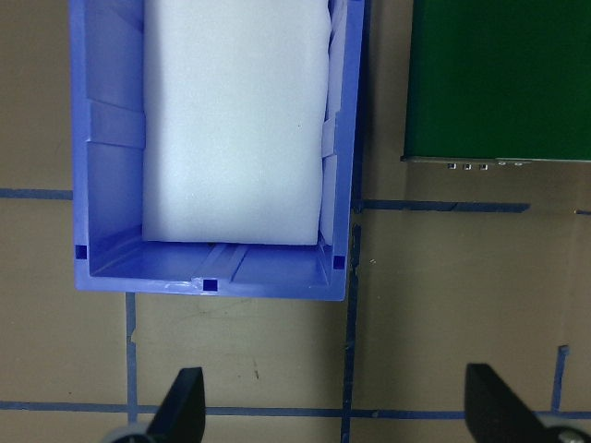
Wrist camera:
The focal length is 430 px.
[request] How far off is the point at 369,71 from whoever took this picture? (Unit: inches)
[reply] 17.0in
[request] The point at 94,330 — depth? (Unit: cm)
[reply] 46.7cm
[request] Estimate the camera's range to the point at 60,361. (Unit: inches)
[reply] 18.6in
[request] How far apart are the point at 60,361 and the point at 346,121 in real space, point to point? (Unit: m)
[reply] 0.411m
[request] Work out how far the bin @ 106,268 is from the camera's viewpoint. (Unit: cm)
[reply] 33.3cm
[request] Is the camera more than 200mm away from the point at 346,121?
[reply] Yes
